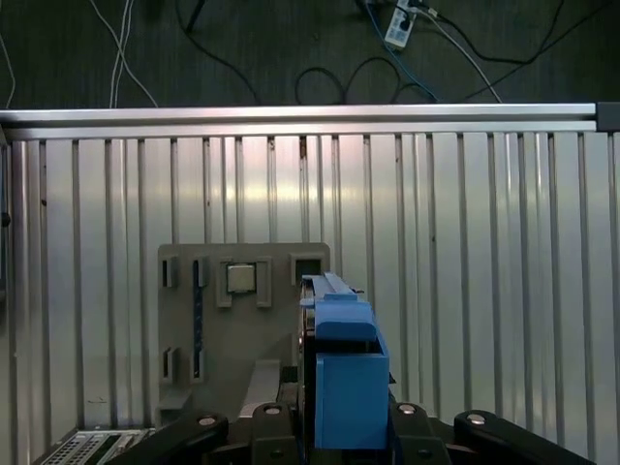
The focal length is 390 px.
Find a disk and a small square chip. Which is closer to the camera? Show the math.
Disk: at (338, 368), depth ≈ 10.7 cm
Small square chip: at (241, 279), depth ≈ 45.8 cm
Comparison: 10.7 < 45.8
Answer: disk
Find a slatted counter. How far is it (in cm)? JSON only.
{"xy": [483, 241], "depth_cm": 48.7}
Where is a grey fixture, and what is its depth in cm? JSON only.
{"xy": [243, 321], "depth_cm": 46.4}
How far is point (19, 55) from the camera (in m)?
1.299
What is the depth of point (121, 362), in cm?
46.6
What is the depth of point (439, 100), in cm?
134.2
